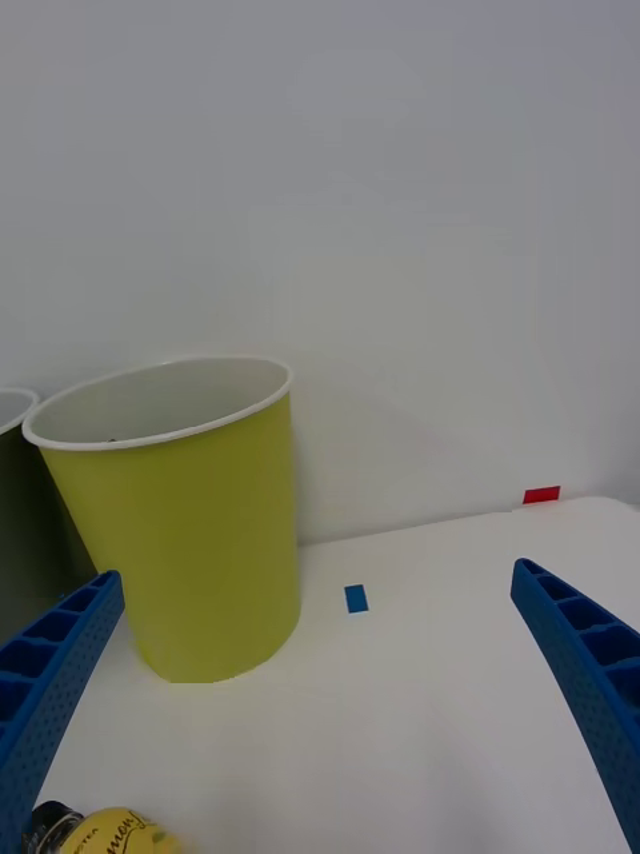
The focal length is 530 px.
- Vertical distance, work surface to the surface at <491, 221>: 32.1cm
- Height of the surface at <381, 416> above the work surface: 14.1cm
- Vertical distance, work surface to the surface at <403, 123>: 40.8cm
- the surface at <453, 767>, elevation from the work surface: 0.0cm
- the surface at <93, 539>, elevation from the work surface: 14.5cm
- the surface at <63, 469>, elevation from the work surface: 20.9cm
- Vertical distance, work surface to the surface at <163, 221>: 35.4cm
